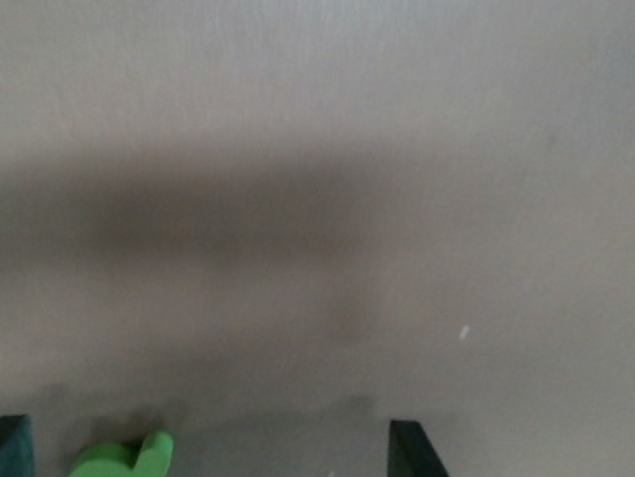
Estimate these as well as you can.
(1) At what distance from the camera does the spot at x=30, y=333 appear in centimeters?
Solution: around 16.2 cm
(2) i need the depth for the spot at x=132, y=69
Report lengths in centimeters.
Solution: around 14.6 cm
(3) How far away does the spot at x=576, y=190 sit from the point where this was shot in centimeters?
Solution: around 16.2 cm
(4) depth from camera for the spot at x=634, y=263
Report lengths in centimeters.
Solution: around 16.8 cm
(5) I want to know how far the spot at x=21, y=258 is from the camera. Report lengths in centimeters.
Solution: around 15.7 cm
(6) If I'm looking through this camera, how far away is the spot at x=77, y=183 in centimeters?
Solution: around 15.2 cm
